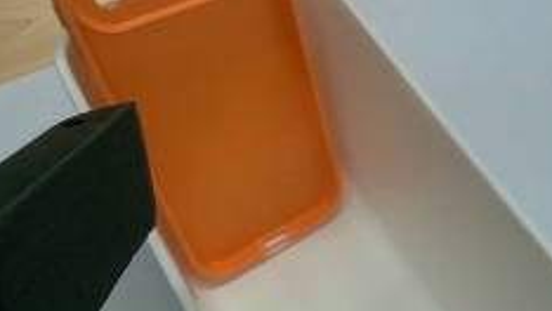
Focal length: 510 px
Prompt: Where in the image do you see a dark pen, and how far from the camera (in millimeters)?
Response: No dark pen in view, so I can't say.

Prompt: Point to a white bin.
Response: (432, 274)

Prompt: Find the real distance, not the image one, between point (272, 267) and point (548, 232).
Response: A straight line from point (272, 267) to point (548, 232) would be 138 millimetres long.

